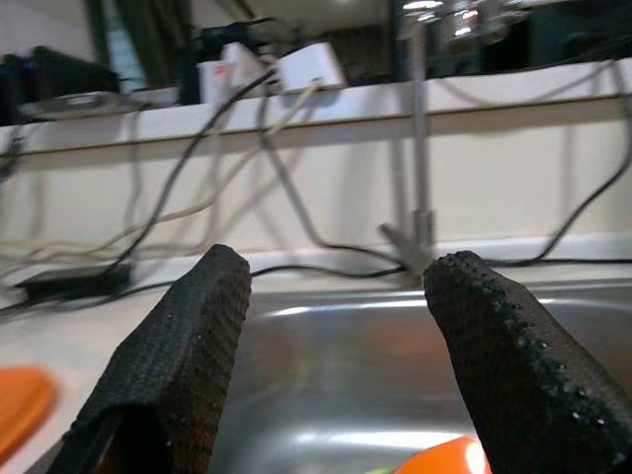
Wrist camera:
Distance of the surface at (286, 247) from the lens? 561mm.
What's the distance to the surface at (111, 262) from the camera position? 570mm.
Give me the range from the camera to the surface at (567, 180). 492mm.
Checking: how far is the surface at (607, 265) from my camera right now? 481mm.
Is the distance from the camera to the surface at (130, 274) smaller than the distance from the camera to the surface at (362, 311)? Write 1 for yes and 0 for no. 0
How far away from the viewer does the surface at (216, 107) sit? 492mm.
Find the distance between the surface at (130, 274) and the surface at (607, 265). 628mm.
